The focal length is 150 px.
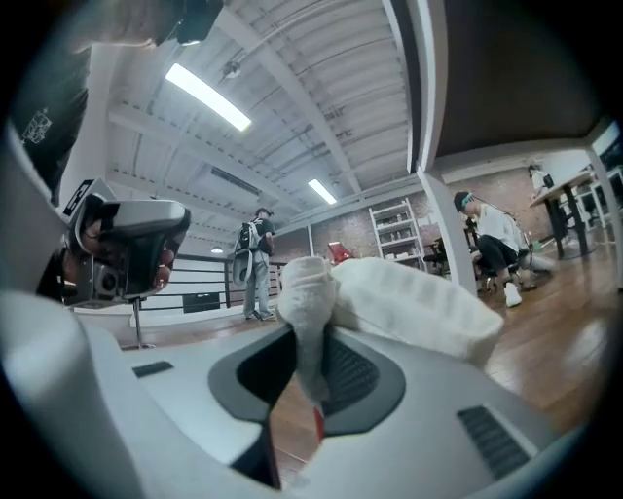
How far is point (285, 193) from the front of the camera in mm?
4068

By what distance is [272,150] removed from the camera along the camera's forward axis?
2649 mm

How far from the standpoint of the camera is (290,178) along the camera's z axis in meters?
3.619

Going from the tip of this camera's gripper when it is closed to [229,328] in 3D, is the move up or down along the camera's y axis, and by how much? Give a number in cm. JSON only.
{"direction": "down", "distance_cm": 89.9}

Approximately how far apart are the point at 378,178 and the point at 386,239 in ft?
5.961

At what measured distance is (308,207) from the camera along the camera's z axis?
507.0 centimetres

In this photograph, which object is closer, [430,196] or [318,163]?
[430,196]

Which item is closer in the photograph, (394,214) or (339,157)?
(339,157)

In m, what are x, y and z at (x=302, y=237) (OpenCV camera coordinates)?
(-0.335, -0.345, 5.372)

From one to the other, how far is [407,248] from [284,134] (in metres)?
3.929

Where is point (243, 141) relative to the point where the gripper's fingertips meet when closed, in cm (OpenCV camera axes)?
(-127.6, -204.8, 220.3)

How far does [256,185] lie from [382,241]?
3.651 meters

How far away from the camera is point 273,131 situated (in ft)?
7.264

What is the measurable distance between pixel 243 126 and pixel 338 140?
189.0 cm

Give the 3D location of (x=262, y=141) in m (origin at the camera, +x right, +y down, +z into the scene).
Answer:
(-0.941, -2.016, 2.404)

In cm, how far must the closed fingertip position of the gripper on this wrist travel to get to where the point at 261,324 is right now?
186.1

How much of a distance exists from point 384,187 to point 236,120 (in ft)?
12.970

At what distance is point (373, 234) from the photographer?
414.1 cm

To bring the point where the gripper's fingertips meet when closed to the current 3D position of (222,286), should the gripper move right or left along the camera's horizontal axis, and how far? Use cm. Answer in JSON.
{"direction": "left", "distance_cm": 161.6}

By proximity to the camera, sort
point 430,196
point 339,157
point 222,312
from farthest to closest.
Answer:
point 339,157 > point 222,312 > point 430,196

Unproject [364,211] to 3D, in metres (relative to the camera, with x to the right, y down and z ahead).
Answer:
(1.659, -1.083, 4.378)

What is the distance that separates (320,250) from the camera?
493.9 cm

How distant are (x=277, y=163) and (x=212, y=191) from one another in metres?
2.054

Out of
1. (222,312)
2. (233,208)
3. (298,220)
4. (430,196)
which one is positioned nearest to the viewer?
(430,196)

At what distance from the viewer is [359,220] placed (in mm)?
4421

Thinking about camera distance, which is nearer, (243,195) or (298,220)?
(243,195)

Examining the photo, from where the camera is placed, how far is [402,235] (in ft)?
11.872
